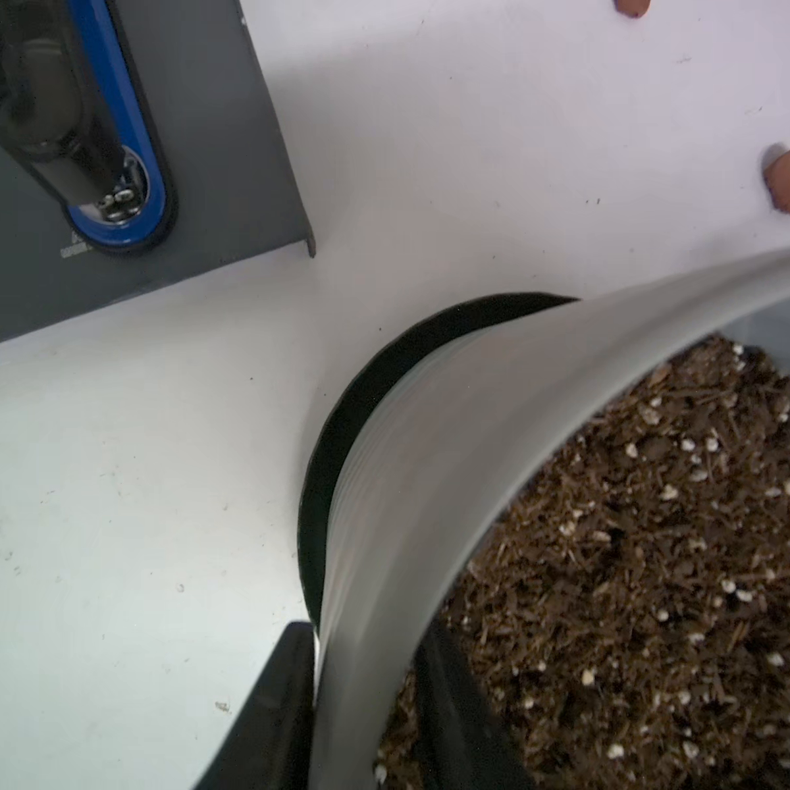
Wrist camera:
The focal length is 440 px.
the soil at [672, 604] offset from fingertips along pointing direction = 0.05m.
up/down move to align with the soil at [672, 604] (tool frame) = 0.06m down.
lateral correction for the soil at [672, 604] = Right.
